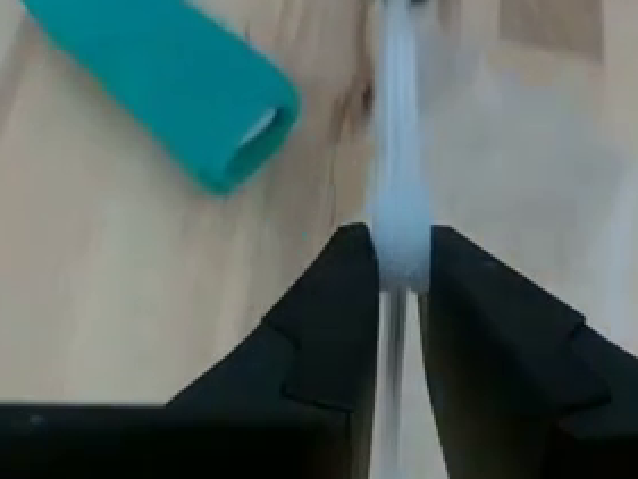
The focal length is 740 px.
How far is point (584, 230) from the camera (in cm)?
26.6
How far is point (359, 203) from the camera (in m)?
0.262
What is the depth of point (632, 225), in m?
0.268
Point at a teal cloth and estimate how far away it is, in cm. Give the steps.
Position in the image: (182, 73)
Edge pixels: (109, 93), (192, 6)
Size in the image = sqrt((192 - 109)**2 + (93 - 6)**2) = 120 px
Real size ~ 4.1 cm
Distance from the camera = focal length * real size / size in the image = 740 * 4.1 / 120 = 25.3 cm
